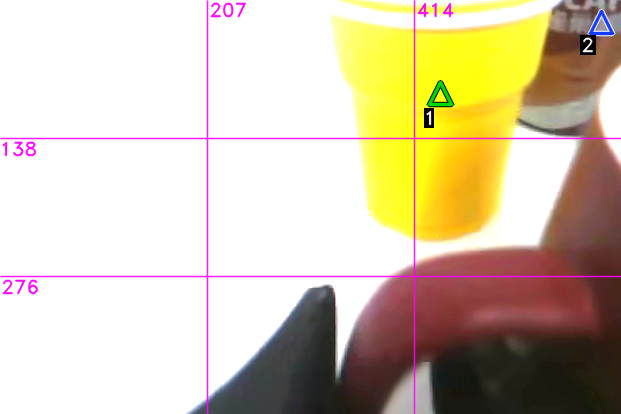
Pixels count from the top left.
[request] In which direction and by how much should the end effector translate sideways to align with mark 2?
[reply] 79 millimeters right, roughly.
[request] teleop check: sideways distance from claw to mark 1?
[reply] 15 millimeters right, roughly.
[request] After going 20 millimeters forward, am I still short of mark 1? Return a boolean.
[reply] true
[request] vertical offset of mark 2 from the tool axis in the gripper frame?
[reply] Roughly 54 millimeters up.
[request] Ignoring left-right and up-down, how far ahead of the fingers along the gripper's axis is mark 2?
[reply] 112 millimeters ahead.
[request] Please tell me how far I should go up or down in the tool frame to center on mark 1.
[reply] A correction of 43 millimeters up.
